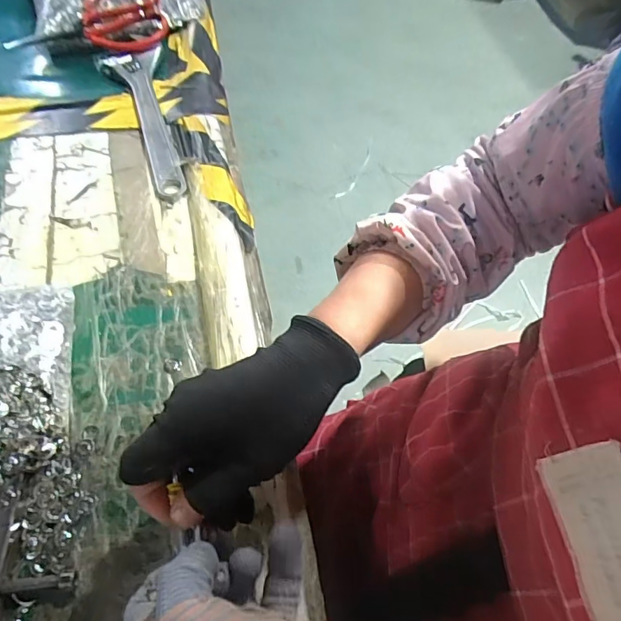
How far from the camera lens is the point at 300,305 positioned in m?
1.25

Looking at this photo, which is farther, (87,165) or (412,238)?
(87,165)

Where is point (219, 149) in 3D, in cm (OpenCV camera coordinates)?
(-9.8, -17.5, 51.2)

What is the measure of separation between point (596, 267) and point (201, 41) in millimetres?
602

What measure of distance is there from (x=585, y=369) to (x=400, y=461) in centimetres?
21.3

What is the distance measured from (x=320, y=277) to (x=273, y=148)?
51.2cm

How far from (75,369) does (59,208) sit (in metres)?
0.19

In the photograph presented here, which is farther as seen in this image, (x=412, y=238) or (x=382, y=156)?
(x=382, y=156)

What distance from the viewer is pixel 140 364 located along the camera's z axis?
0.39m

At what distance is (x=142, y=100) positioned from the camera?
56.6 centimetres

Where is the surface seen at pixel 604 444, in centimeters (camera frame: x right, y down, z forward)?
(11.8, 5.4, 18.8)

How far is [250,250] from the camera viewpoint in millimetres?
453

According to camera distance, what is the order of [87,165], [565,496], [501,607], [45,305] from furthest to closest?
[87,165] → [45,305] → [501,607] → [565,496]

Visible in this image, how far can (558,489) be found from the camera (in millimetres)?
195

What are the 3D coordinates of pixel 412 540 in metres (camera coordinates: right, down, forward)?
(0.072, 0.163, 0.332)

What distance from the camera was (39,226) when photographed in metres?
0.46

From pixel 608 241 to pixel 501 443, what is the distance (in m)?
0.13

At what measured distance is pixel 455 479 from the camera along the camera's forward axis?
31.8 cm

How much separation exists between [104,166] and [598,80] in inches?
18.05

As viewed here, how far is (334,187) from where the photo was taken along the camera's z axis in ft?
4.86

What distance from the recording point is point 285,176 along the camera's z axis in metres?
1.49

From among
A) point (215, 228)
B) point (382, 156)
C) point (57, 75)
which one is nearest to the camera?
point (215, 228)

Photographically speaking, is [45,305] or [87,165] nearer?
[45,305]
